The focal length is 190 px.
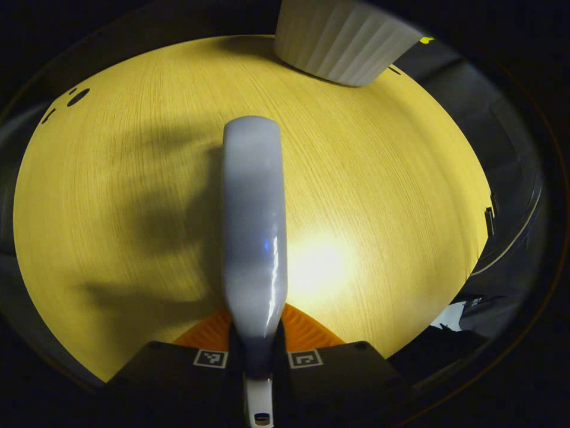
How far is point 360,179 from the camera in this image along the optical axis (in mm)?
193

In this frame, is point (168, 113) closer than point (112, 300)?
No

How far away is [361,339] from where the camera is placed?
16.6cm

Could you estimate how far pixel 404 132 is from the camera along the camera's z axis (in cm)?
23.8

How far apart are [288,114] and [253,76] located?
85mm

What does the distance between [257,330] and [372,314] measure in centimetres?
15.5

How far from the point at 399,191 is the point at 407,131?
0.14m

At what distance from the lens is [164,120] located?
0.468 ft

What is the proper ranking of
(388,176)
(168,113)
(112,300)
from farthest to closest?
(388,176) → (168,113) → (112,300)

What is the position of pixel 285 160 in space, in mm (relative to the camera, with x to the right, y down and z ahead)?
(2, -57, 172)

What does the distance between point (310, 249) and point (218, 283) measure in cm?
8.4

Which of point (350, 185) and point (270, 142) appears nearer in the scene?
point (270, 142)

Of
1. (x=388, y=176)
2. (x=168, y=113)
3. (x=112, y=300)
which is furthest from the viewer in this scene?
(x=388, y=176)

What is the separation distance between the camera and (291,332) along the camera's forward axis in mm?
92

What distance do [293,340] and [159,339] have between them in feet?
0.43

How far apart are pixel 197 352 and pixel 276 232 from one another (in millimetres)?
86

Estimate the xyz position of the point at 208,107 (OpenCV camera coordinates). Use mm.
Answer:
(-75, -127, 158)

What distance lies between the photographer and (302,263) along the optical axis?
16.0cm

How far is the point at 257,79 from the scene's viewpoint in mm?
181

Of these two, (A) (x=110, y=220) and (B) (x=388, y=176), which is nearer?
(A) (x=110, y=220)

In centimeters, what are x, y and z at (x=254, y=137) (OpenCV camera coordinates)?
(-1.9, -5.9, 11.7)

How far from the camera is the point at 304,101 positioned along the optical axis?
0.631ft

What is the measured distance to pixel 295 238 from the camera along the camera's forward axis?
162 millimetres
